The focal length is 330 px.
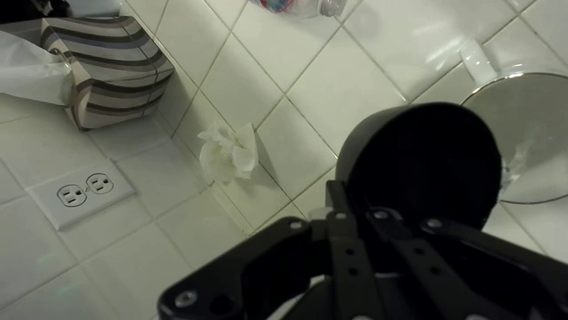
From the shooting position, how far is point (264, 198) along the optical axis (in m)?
0.51

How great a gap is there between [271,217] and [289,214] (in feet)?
0.13

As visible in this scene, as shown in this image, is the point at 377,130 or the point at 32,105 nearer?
the point at 377,130

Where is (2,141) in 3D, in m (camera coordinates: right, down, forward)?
(-0.372, -0.028, 0.427)

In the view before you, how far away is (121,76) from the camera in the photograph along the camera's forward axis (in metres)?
0.44

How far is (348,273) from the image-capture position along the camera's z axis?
0.289 ft

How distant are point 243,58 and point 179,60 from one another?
0.416ft

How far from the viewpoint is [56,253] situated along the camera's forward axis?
1.303ft

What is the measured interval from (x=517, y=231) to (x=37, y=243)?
0.54 meters

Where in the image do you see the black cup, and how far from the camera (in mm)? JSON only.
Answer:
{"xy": [419, 169], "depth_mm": 206}

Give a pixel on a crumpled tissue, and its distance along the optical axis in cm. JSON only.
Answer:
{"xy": [229, 153], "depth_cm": 49.0}

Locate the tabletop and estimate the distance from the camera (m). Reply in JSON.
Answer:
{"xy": [350, 98], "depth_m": 0.377}

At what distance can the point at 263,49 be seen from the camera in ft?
1.36

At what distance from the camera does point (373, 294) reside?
7.8cm

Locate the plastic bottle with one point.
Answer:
(305, 8)

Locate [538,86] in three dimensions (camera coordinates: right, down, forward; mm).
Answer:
(160, -48, 207)

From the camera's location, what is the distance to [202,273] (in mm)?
95

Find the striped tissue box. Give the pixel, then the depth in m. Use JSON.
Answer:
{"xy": [120, 73], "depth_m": 0.445}

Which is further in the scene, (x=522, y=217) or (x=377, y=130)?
(x=522, y=217)

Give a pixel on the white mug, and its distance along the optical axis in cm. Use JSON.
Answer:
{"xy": [539, 129], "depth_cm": 22.1}

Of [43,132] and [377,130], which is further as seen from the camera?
[43,132]

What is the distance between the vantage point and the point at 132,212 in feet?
1.57

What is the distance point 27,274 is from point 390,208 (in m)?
0.41
